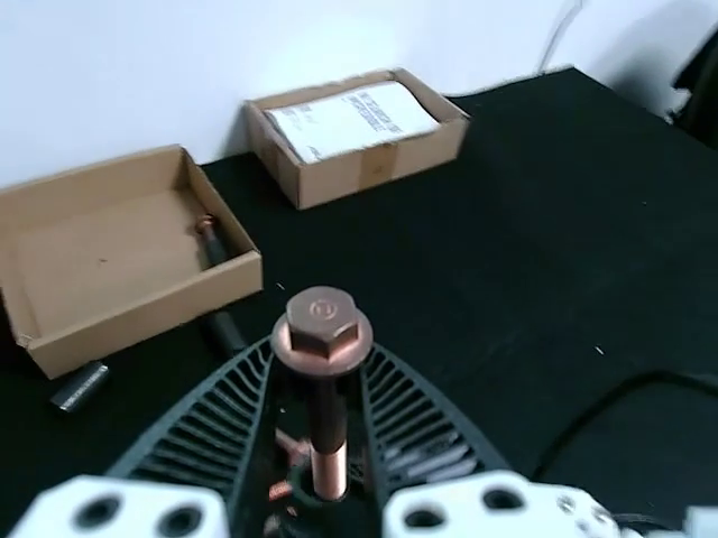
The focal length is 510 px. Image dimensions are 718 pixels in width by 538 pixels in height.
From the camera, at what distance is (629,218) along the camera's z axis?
1.419 ft

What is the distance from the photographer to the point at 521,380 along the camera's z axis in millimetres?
316

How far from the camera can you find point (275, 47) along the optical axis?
36.8 centimetres

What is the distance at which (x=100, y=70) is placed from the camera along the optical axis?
0.30 m

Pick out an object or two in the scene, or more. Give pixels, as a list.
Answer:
- copper bolt [324, 331]

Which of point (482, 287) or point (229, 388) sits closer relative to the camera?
point (229, 388)

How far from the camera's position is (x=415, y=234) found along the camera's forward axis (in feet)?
1.24

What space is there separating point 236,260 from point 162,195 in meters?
0.08

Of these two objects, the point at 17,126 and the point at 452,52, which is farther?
the point at 452,52

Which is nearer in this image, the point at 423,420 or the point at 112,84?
the point at 423,420

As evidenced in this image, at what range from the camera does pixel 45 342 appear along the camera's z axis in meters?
0.23

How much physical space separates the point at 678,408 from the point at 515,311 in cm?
11.4

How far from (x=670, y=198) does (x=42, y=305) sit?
492mm

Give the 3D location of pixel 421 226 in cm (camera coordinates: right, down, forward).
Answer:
(5.5, -2.7, 38.5)

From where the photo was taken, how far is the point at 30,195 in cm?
27.3

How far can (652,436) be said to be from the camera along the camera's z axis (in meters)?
0.31

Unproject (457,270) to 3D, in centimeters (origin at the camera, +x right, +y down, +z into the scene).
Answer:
(7.7, 0.6, 36.4)

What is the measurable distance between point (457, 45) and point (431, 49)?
0.04 m
